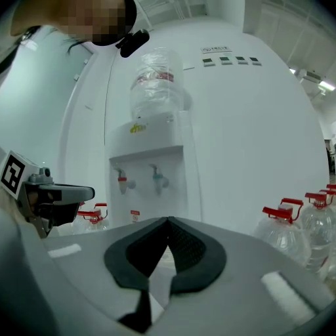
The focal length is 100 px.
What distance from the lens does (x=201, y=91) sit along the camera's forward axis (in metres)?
0.515

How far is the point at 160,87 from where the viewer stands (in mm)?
322

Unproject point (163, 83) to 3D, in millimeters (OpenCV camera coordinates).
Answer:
(-17, -337, 326)

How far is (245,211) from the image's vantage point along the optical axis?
419 mm

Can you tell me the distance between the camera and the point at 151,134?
25.8 centimetres

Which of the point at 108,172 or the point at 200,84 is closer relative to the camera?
the point at 108,172

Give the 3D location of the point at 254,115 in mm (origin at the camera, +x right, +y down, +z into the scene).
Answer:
(490, -293, 414)

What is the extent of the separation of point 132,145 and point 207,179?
1.285ft

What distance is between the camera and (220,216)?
1.489 ft

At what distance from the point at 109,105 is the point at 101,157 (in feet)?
1.614

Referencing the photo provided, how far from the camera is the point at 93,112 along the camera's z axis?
0.823 meters

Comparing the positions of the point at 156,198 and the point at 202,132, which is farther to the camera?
the point at 202,132

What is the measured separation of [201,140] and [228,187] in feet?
0.933

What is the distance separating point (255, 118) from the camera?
413 mm

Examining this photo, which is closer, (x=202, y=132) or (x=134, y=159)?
(x=134, y=159)

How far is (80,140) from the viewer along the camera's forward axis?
0.720 meters

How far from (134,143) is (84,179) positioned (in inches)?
32.21
